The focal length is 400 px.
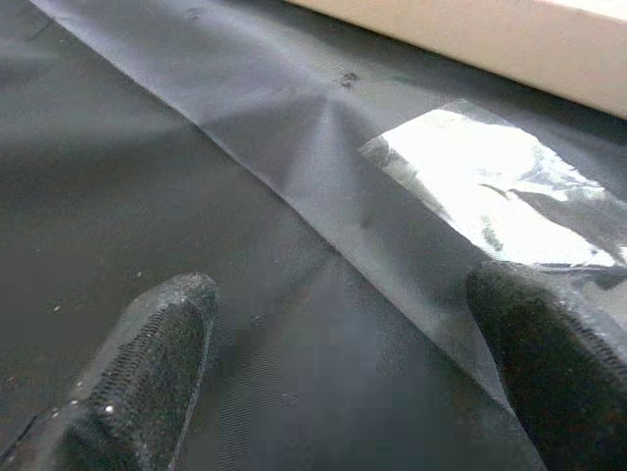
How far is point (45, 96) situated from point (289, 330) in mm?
151

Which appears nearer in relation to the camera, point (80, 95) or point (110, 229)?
point (110, 229)

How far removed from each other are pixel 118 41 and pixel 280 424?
0.190 metres

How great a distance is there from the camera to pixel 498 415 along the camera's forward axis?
9.3cm

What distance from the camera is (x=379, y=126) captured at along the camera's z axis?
0.145 meters

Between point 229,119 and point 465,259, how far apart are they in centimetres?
9.9

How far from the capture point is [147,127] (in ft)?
0.492

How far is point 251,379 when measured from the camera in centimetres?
10.0

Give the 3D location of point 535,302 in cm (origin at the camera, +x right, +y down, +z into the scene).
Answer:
(4.0, 1.3, 7.4)

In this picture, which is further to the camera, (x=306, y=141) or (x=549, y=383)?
(x=306, y=141)

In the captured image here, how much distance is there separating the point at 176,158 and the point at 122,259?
0.043 meters

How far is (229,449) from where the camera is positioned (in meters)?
0.092

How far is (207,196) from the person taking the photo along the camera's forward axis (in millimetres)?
135

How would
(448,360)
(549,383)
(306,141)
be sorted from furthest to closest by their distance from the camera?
(306,141) → (448,360) → (549,383)

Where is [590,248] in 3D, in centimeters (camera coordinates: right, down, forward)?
(7.9, 0.4, 11.6)

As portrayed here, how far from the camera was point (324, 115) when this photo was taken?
0.484 ft

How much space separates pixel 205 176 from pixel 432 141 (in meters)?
0.083

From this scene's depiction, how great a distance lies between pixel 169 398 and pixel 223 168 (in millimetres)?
90

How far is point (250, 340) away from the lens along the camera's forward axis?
106mm

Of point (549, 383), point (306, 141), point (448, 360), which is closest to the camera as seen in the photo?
point (549, 383)

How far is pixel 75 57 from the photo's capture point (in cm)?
18.6

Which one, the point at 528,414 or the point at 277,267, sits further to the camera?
the point at 277,267

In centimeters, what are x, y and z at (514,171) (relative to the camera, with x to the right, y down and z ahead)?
(6.7, -2.2, 13.7)
